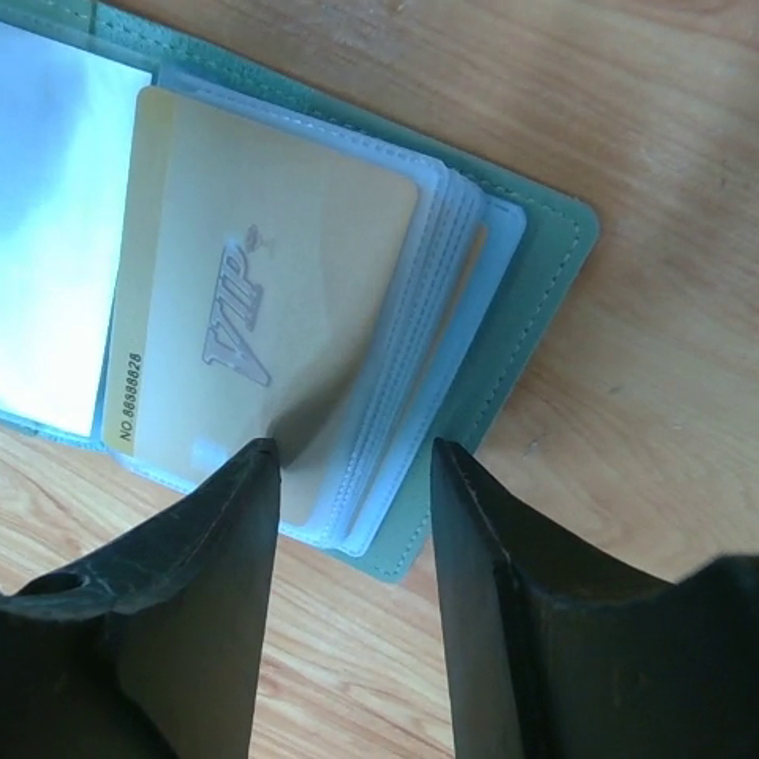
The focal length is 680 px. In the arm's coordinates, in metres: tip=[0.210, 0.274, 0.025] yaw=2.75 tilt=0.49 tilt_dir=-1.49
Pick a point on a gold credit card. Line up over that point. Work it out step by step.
Gold credit card: pixel (264, 225)
Where the gripper would land: (326, 457)
Gap right in the picture ≈ -0.010 m
Gap up in the picture ≈ 0.051 m
Picture right, in the arm's axes = (cos(yaw), sin(yaw)) = (cos(2.75), sin(2.75)) = (-0.924, 0.382)
Picture up, in the arm's axes = (-sin(yaw), cos(yaw)) = (-0.382, -0.924)
Move = gap right · picture right + gap up · picture up = -0.010 · (-0.924, 0.382) + 0.051 · (-0.382, -0.924) = (-0.010, -0.051) m
Target = tip + move = (0.210, 0.274) + (-0.010, -0.051) = (0.200, 0.223) m
Length of the move = √((-0.010)² + (-0.051)²) = 0.052 m
Lined up to begin with (within 0.02 m)? 0.052 ≥ 0.02, so no
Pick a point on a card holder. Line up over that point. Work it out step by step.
Card holder: pixel (260, 86)
Where the gripper would land: (326, 457)
Gap right in the picture ≈ -0.014 m
Gap up in the picture ≈ 0.075 m
Picture right, in the arm's axes = (cos(yaw), sin(yaw)) = (cos(2.75), sin(2.75)) = (-0.924, 0.382)
Picture up, in the arm's axes = (-sin(yaw), cos(yaw)) = (-0.382, -0.924)
Move = gap right · picture right + gap up · picture up = -0.014 · (-0.924, 0.382) + 0.075 · (-0.382, -0.924) = (-0.016, -0.075) m
Target = tip + move = (0.210, 0.274) + (-0.016, -0.075) = (0.194, 0.199) m
Length of the move = √((-0.016)² + (-0.075)²) = 0.077 m
Lined up to begin with (within 0.02 m)? 0.077 ≥ 0.02, so no
